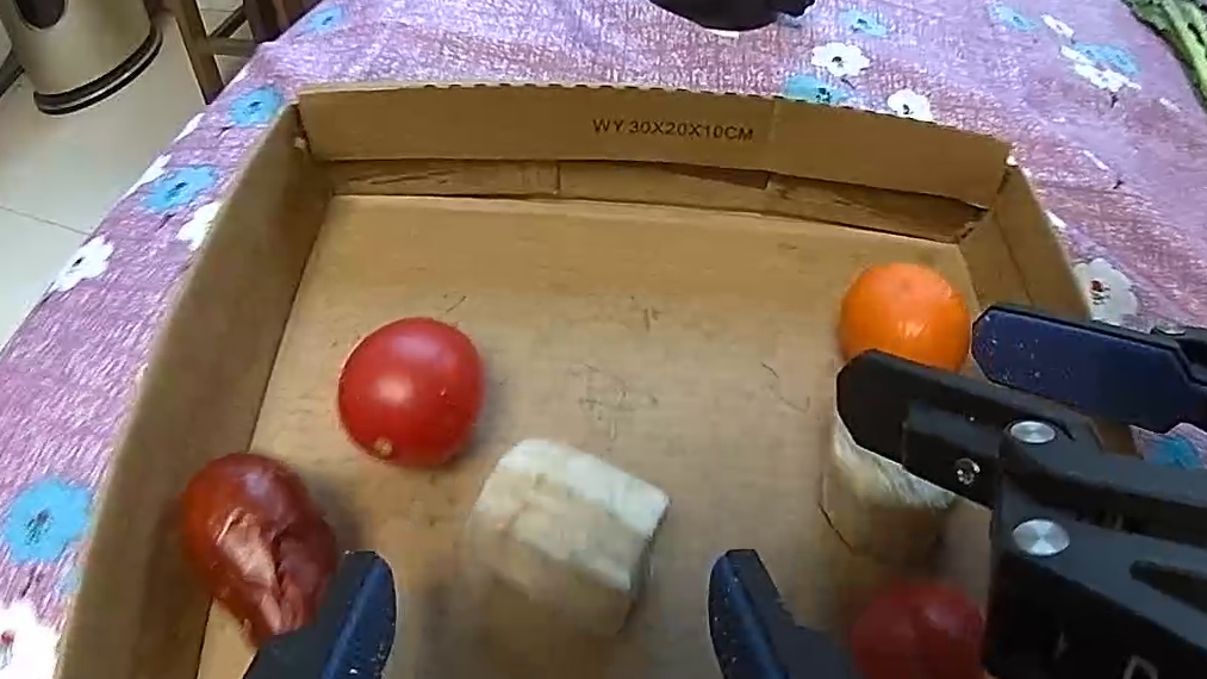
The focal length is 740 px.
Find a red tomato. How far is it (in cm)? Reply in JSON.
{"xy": [410, 388], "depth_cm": 14.3}
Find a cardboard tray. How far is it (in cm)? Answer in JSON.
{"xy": [648, 260], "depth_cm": 19.1}
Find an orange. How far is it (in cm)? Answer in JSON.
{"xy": [900, 309], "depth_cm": 14.9}
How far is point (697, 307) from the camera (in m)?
0.18
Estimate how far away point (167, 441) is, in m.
0.13
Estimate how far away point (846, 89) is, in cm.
24.2
